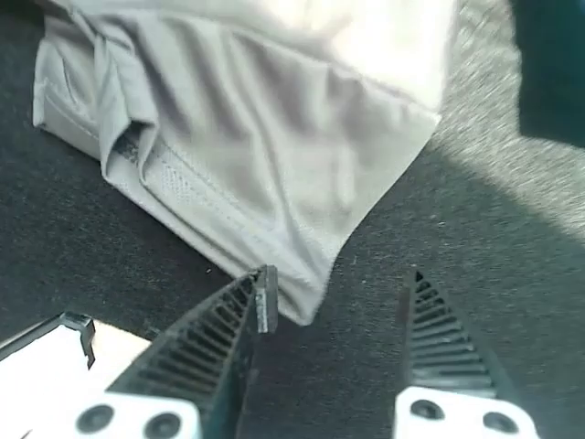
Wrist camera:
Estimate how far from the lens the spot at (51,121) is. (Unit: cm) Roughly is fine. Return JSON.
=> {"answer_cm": 17}
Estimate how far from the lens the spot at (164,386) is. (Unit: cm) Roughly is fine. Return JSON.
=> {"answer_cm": 8}
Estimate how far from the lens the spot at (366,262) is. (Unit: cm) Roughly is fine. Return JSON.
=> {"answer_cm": 20}
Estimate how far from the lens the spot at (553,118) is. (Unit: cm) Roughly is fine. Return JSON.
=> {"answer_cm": 18}
